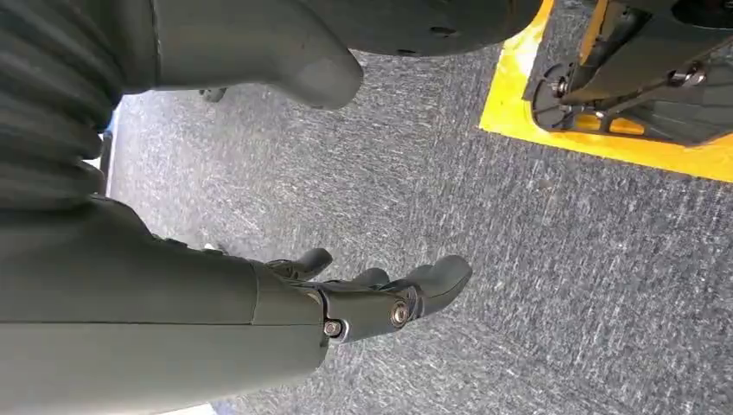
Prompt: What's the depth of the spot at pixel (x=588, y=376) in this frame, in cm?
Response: 52.6

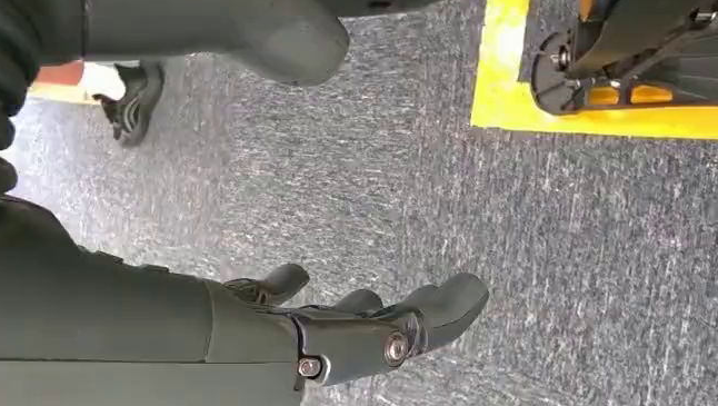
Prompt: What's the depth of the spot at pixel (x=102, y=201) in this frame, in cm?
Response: 147.2

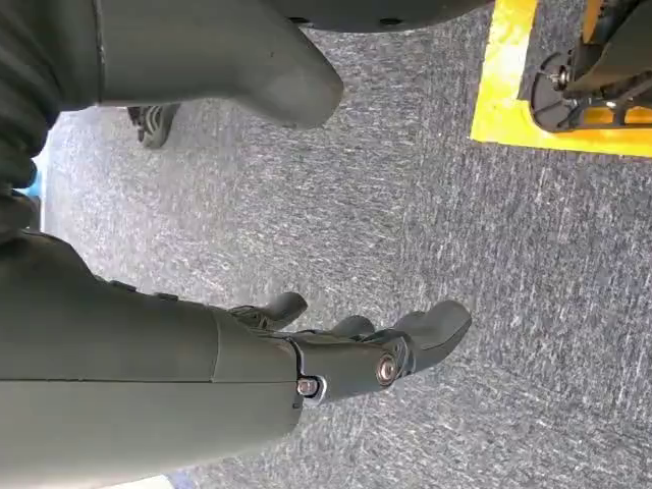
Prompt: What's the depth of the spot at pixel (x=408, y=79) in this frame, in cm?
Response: 71.4

